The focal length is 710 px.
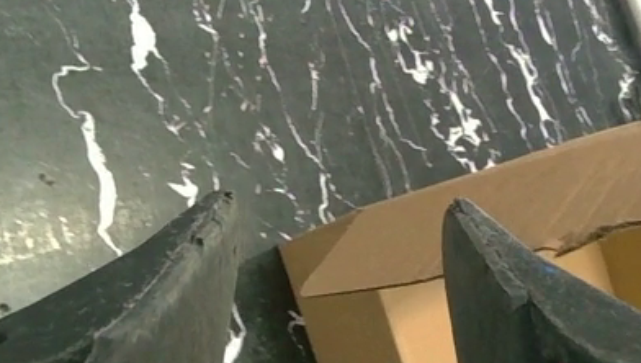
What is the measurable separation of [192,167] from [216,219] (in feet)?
0.634

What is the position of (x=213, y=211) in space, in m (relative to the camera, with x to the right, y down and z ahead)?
(-0.020, 0.005, 0.132)

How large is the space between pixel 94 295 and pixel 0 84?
8.17 inches

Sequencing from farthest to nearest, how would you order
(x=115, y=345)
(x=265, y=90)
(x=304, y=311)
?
(x=265, y=90) > (x=304, y=311) > (x=115, y=345)

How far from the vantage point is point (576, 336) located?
0.074 m

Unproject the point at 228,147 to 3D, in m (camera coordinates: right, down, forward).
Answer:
(-0.043, -0.016, 0.332)

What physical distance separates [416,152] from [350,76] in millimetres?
62

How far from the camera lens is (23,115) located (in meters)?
0.274

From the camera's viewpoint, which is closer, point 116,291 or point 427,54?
point 116,291

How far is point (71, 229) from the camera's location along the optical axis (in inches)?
10.84

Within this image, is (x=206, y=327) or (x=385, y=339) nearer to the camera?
(x=206, y=327)

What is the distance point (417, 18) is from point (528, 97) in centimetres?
12.2

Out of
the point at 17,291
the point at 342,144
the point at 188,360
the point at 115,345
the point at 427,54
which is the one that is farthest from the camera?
the point at 427,54

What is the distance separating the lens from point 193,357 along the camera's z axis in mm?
109

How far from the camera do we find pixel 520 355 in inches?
3.20

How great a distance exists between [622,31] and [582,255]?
0.995 feet

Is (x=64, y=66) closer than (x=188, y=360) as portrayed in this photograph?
No

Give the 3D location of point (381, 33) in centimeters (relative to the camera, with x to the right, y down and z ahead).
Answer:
(3.8, -9.1, 42.7)

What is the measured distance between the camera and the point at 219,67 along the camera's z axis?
341mm

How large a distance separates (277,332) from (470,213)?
0.693ft

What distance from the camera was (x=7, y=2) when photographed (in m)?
0.280

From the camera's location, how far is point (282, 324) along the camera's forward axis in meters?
0.327

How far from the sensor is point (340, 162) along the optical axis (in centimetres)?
37.7
